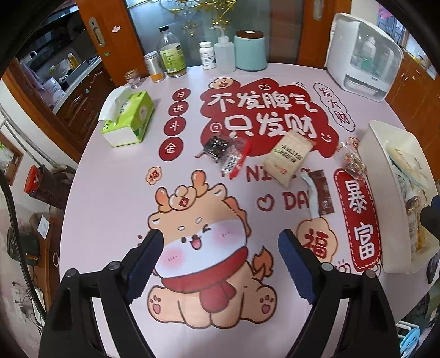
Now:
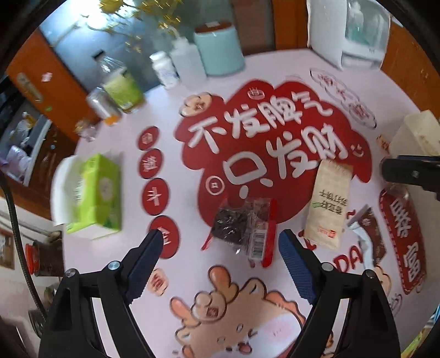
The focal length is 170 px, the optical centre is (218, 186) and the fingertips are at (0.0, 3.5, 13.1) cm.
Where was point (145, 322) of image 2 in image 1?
[131, 202]
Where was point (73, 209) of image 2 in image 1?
[117, 116]
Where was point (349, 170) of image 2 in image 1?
[310, 142]
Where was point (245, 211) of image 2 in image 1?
[229, 142]
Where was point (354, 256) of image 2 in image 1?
[302, 199]
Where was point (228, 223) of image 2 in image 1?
[215, 143]
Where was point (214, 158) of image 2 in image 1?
[221, 114]
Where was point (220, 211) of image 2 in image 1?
[214, 136]
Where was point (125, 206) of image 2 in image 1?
[150, 129]
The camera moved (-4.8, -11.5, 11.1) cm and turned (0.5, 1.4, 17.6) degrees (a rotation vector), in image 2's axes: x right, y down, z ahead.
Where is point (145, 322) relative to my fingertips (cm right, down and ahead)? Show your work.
Match in image 1: (131, 202)
Lens distortion: too large to triangulate
Estimated depth ≈ 17.9 cm
Right of the camera ≈ -11.4 cm
Down from the camera ≈ 20.9 cm
Offset = (right, down, depth) − fingertips = (-11.4, 20.9, 17.9) − (0.0, 3.5, 13.1) = (-11.4, 17.4, 4.8) cm
Would the fingertips close on that exact spot? no
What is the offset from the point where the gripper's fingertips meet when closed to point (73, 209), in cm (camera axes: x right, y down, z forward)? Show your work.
Match in image 1: (117, 116)
Lens distortion: too large to triangulate
Estimated depth ≈ 19.1 cm
Right of the camera ≈ -22.8 cm
Down from the camera ≈ 3.6 cm
Offset = (right, down, depth) − fingertips = (-22.8, 3.6, 19.1) − (0.0, 3.5, 13.1) = (-22.8, 0.1, 6.0) cm
Would the fingertips close on that exact spot? no
